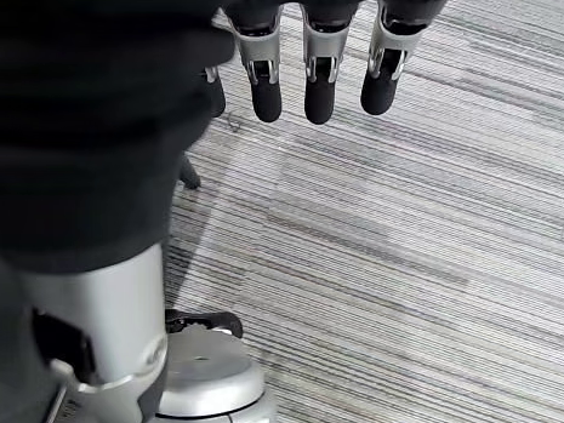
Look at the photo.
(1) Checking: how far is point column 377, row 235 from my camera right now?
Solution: About 60.3 cm
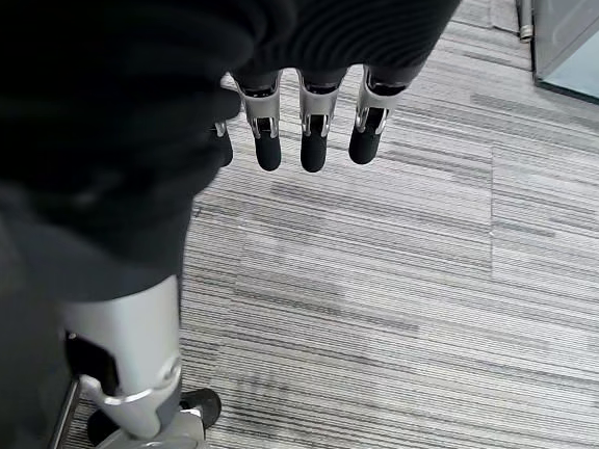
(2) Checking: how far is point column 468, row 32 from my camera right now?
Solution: About 80.1 cm
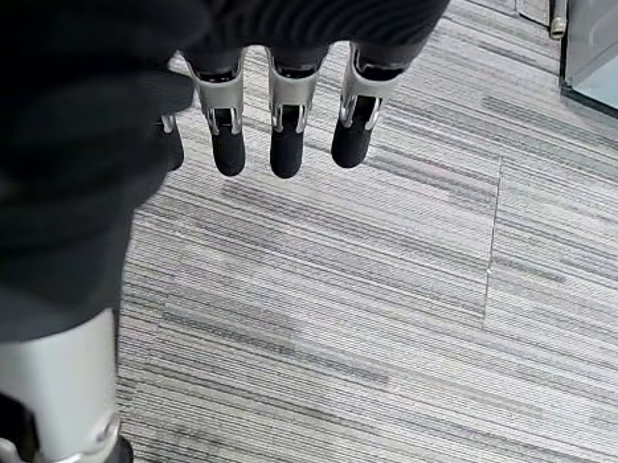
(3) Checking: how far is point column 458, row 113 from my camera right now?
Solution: About 77.0 cm
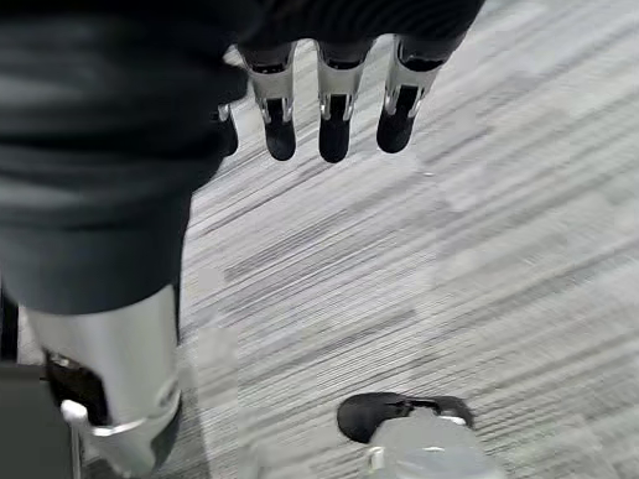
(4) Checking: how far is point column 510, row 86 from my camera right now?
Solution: About 69.5 cm
